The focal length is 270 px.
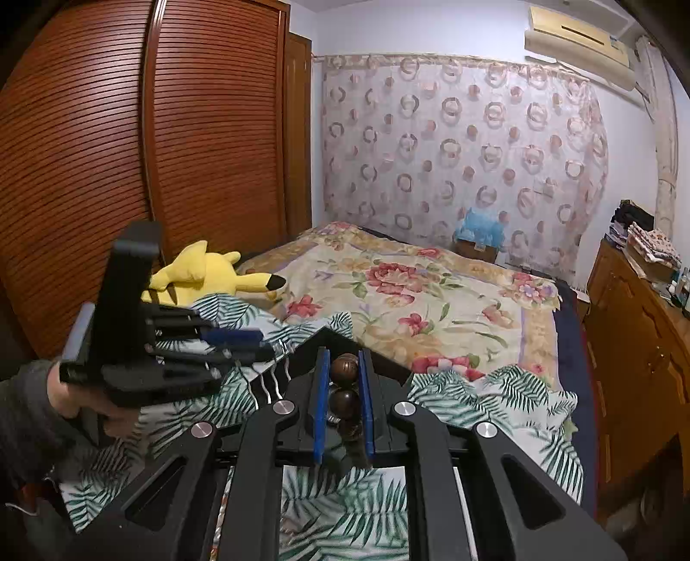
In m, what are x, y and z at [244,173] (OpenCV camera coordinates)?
(-0.464, -0.547, 1.093)

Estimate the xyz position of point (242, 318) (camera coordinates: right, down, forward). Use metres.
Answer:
(-0.176, 0.048, 0.436)

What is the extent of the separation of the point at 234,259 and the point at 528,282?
133.0 cm

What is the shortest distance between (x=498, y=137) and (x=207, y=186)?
5.971 ft

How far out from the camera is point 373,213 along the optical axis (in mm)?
2178

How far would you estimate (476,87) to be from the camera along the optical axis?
1.277 meters

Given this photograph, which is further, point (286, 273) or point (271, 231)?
point (271, 231)

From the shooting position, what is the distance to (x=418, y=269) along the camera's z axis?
47.51 inches

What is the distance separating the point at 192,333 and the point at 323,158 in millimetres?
2302

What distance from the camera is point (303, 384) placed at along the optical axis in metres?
0.098

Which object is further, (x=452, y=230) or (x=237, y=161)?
(x=452, y=230)

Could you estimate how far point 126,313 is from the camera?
0.378 feet

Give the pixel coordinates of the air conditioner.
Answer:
(578, 39)

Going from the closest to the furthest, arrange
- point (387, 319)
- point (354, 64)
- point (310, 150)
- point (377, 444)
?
point (377, 444), point (387, 319), point (354, 64), point (310, 150)

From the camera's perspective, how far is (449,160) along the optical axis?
65.52 inches

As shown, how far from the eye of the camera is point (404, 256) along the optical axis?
4.273 ft

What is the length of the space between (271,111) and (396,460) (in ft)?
4.702

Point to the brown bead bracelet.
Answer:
[343,368]

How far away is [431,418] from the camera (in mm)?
74

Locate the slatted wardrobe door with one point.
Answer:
(129,151)
